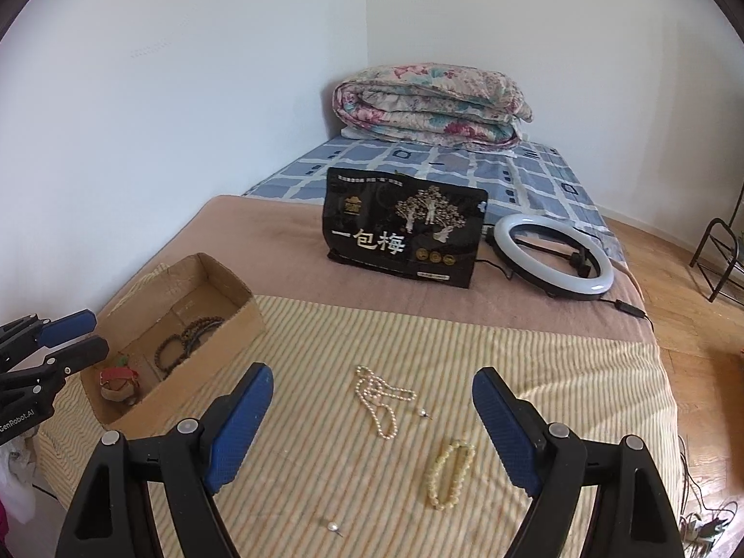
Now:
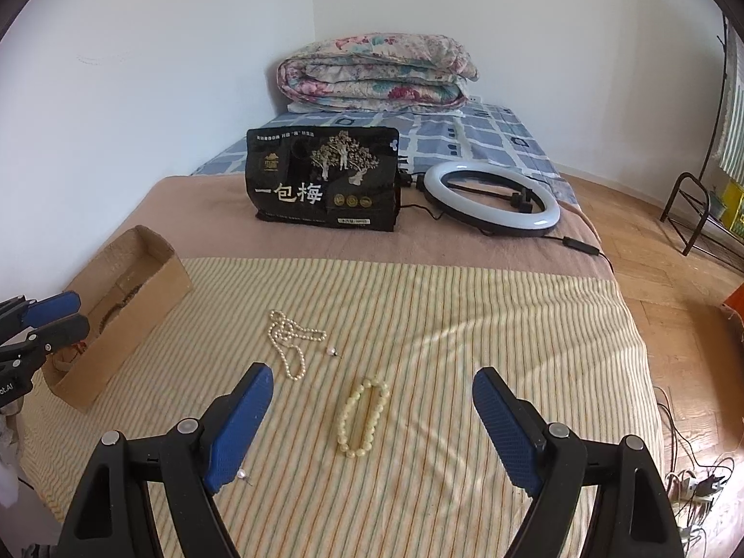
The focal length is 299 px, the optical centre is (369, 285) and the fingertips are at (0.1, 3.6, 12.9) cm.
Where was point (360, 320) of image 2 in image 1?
[446, 382]
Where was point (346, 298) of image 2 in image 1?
[431, 359]
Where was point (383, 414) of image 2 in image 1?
[468, 471]
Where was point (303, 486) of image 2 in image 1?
[394, 536]
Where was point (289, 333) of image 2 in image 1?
[378, 391]
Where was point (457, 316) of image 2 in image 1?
[530, 380]
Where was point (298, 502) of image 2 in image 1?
[388, 550]
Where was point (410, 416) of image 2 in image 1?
[490, 472]
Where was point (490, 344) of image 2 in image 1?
[556, 407]
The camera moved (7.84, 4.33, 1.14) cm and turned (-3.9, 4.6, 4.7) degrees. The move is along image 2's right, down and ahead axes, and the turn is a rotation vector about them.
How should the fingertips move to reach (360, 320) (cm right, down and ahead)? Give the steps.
Match in image 1: (446, 382)
Lens distortion: too large to triangulate
Depth by eye: about 31.8 cm
Right of the camera = (x - centre x) * depth / focal length = (360 - 369) * 31.8 / 299 = -1.0 cm
Down from the camera = (y - centre y) * depth / focal length = (320 - 285) * 31.8 / 299 = 3.7 cm
Offset = (right, down, depth) - fingertips = (-1.0, 3.7, 31.8) - (0.1, 3.6, 12.9) = (-1.1, 0.1, 18.9) cm
If I closed now, would that point be between the fingertips? no
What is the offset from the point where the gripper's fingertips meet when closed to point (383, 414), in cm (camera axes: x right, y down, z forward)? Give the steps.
Match in image 1: (468, 471)
Lens distortion: too large to triangulate
Depth by eye: about 24.7 cm
Right of the camera: about 1.2 cm
Down from the camera: about 11.4 cm
Offset = (right, down, depth) - fingertips = (1.2, 11.4, 24.7) - (0.1, 3.6, 12.9) = (1.1, 7.8, 11.8) cm
If I closed now, would that point be between the fingertips? no
